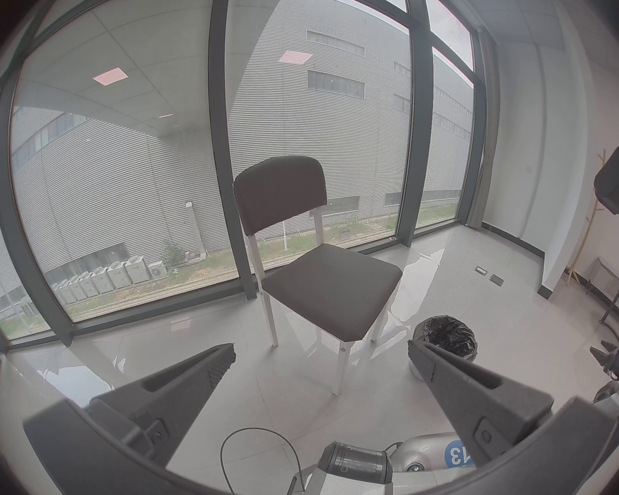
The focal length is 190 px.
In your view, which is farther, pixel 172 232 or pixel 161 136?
pixel 172 232

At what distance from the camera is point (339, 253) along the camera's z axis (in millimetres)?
733

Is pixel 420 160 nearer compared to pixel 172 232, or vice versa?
pixel 172 232

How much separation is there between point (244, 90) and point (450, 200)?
2566 millimetres

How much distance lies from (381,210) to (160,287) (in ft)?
5.752

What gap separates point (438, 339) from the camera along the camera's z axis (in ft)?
2.050

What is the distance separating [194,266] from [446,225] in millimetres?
2732

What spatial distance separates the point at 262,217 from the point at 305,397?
0.701m

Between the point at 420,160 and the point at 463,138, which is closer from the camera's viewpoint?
the point at 420,160

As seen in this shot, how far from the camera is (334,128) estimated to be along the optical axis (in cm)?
106.7

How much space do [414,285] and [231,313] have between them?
1.220 m

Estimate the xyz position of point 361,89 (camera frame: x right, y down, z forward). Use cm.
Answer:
(34.2, -108.4, 101.1)

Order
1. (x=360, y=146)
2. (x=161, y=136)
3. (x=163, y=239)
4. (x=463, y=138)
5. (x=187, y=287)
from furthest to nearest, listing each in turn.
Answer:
(x=463, y=138) → (x=360, y=146) → (x=187, y=287) → (x=163, y=239) → (x=161, y=136)

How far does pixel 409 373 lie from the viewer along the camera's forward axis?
657mm

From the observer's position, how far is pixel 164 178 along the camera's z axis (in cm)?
74.8

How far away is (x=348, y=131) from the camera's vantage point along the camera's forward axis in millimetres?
1117

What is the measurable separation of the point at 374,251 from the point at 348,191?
23.39 inches

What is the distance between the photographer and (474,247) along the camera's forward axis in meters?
1.672

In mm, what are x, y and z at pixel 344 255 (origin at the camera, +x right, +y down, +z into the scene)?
(139, 31, 721)

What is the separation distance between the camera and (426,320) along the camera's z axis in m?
0.653

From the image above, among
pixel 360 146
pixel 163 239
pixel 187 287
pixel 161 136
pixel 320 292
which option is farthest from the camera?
pixel 360 146

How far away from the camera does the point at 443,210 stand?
204.1 cm

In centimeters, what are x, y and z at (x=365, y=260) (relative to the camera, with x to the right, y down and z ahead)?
(21.4, 4.7, 68.8)
